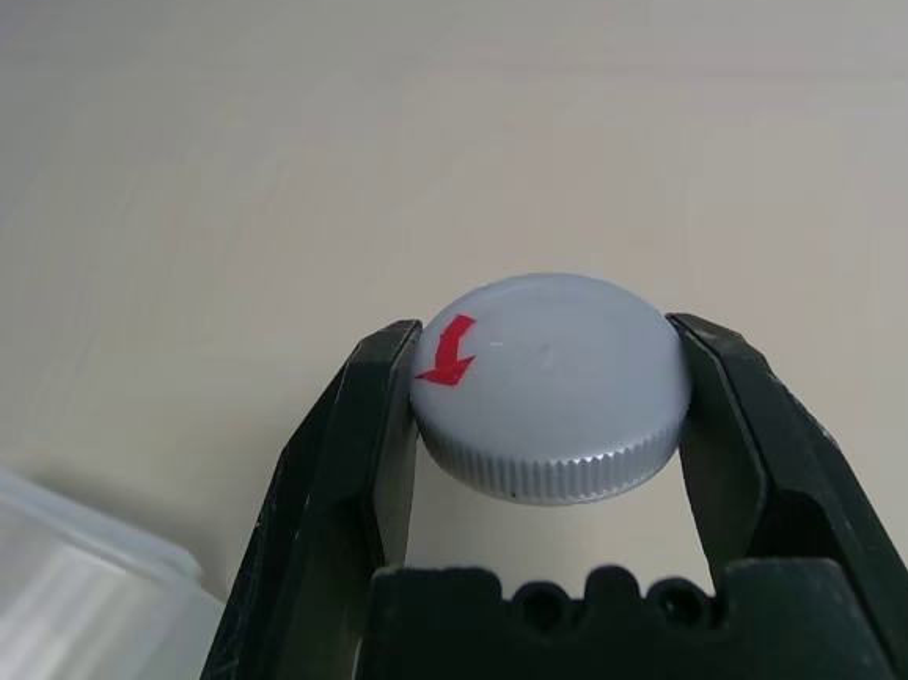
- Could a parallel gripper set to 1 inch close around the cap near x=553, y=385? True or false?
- False
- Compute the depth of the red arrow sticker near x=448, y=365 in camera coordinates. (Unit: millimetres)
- From the viewpoint of this photo, the red arrow sticker near x=448, y=365 is 109 millimetres away.
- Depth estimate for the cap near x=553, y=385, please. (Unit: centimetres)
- The z-distance from the camera to the cap near x=553, y=385 is 10.4 centimetres.
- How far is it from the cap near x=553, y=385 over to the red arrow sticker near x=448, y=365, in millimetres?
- The cap near x=553, y=385 and the red arrow sticker near x=448, y=365 sit about 19 millimetres from each other.
